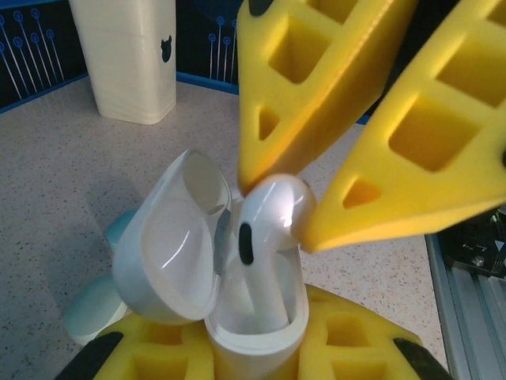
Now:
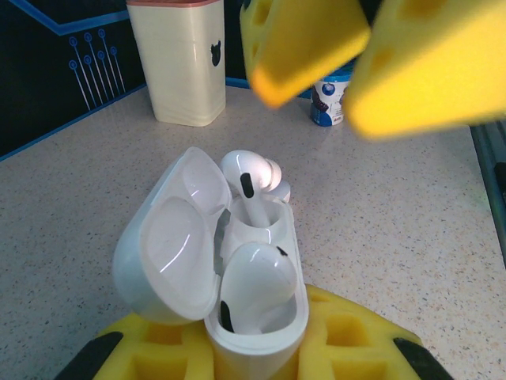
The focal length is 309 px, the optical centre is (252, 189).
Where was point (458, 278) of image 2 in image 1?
[391, 282]
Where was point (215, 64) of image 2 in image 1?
[165, 60]
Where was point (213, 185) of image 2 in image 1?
moved
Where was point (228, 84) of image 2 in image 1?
[177, 80]
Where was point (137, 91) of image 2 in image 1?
[78, 81]
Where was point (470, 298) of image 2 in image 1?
[400, 301]
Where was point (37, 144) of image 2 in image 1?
out of view
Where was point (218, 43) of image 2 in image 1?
[169, 38]
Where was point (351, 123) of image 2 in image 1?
moved
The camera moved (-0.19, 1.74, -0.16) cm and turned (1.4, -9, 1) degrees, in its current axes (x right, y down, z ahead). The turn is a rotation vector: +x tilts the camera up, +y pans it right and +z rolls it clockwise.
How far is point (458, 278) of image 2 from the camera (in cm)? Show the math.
Match in image 1: (391, 282)
Lens distortion: small
Corrected for the turn = (391, 282) rotated by (-1.4, 9, -1) degrees = (458, 296)
Shift in y = 296 - 278 = 18 px
Pixels from centre = 296 - 189 = 107 px
Depth = (focal length × move down - pixels from centre × move ahead) / shift = (309 × 1.74 - 107 × (-0.16)) / 18 = (537.66 - (-17.12)) / 18 = 554.78 / 18 = 30.8 cm
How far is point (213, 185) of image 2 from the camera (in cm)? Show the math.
Match in image 1: it moved, so can't triangulate
Depth by eye ≈ 9.2 cm
